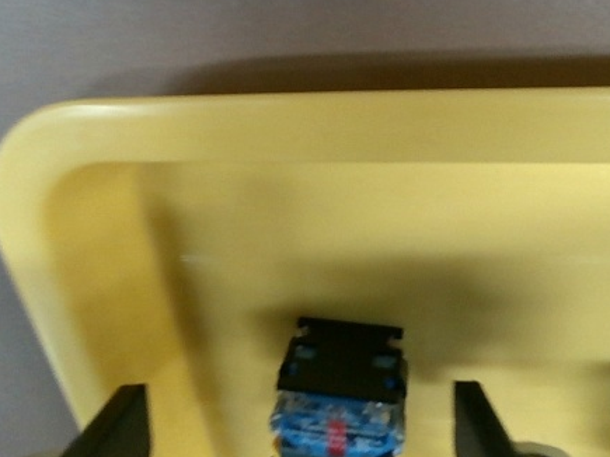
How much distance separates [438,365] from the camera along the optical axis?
0.558 feet

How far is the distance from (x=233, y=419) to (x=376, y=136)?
0.457 ft

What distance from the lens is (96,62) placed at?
0.451 feet

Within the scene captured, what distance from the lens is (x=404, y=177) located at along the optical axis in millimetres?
138

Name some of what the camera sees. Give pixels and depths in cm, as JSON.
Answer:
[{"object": "yellow tray", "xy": [305, 209], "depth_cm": 15.0}, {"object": "yellow-capped black-and-blue button", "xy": [340, 397], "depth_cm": 14.9}]

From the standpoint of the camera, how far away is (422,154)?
0.105 metres

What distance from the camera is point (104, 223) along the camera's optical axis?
5.94 inches

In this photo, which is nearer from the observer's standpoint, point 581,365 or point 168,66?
point 168,66

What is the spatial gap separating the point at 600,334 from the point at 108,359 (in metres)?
0.143

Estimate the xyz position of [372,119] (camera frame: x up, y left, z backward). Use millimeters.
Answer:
(21, -13, -104)

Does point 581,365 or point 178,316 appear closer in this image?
point 581,365

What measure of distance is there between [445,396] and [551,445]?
0.040 meters

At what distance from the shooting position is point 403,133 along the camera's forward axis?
0.342 feet

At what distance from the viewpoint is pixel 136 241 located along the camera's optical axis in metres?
0.162

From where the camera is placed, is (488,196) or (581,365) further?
(581,365)

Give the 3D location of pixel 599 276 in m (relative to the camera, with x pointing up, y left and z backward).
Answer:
(-0.013, -0.079, -0.142)

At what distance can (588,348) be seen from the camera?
15.5 cm

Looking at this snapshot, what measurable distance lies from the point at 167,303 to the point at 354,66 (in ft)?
0.323
